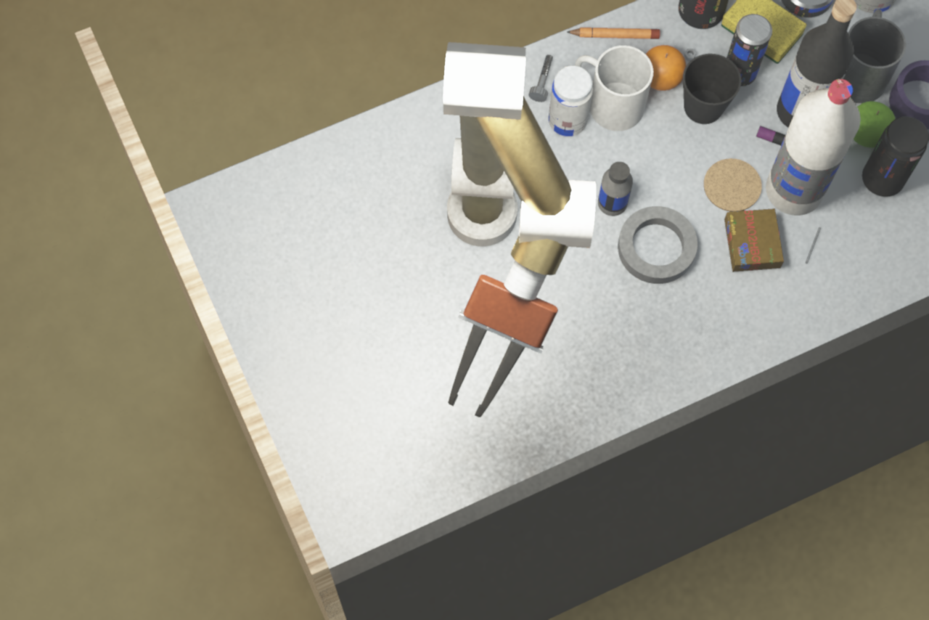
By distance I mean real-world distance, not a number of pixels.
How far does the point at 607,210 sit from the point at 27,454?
1213 millimetres

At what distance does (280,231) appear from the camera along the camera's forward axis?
2.42 meters

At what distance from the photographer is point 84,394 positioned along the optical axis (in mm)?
2995

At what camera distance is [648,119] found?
2.49 m

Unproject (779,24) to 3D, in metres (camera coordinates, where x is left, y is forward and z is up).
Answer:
(-0.488, 2.518, 0.443)

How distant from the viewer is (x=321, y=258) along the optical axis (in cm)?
240.4

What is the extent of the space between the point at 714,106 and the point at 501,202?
354 millimetres

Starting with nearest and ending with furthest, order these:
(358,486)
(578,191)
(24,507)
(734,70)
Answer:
(578,191) < (358,486) < (734,70) < (24,507)

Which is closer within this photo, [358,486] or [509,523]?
[509,523]

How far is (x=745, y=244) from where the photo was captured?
2387mm

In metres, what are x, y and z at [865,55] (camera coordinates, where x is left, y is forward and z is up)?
(-0.625, 2.530, 0.397)

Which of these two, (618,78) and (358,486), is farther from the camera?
(618,78)

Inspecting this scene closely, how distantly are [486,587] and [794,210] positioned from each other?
721 millimetres

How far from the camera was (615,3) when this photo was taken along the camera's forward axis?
130.03 inches

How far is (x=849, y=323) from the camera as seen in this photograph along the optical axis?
237.4 centimetres

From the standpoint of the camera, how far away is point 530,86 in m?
2.51

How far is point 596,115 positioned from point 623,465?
693 mm
